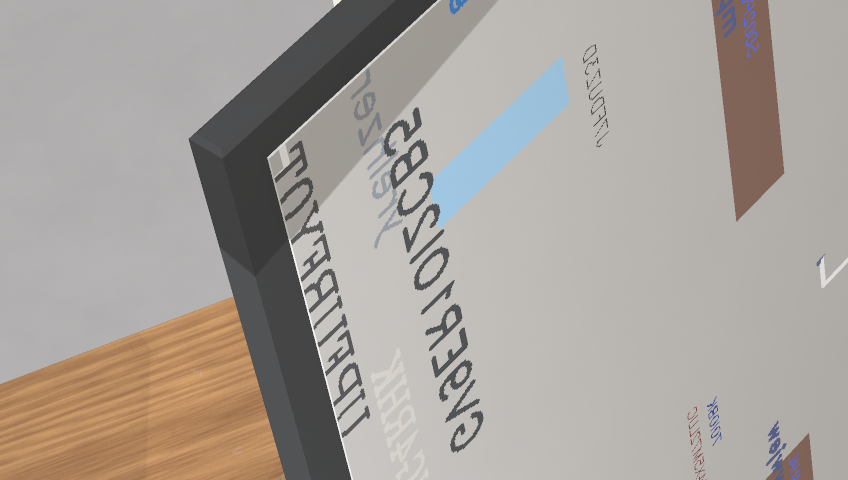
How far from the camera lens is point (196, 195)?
2.229 metres

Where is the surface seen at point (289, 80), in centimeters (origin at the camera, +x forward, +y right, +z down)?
(58.5, -2.3, -2.7)

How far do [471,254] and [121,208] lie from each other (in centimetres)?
159.3

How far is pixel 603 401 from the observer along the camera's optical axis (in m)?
0.718

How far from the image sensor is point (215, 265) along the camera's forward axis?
2.187m

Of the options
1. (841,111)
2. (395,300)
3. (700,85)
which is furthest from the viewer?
(841,111)

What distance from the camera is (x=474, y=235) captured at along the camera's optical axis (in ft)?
2.129

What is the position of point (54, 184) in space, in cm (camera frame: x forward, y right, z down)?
(225.3, -24.1, -3.6)

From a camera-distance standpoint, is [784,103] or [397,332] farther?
[784,103]

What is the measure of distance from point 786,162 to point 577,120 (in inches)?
3.50

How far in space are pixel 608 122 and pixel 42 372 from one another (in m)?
0.524

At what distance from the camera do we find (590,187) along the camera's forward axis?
2.214 feet

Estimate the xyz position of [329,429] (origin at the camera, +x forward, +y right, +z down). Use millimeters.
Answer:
(641, -18, 35)

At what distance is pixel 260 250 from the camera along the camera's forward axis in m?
0.597

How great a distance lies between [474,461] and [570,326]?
33mm

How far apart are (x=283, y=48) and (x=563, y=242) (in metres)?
1.639

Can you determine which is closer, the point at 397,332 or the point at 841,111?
the point at 397,332

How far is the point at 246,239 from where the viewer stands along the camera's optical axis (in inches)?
23.33

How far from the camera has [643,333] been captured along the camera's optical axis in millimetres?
719

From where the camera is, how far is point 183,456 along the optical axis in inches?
44.47

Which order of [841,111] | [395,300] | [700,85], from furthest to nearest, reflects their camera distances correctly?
1. [841,111]
2. [700,85]
3. [395,300]

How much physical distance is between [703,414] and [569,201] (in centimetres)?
10.3
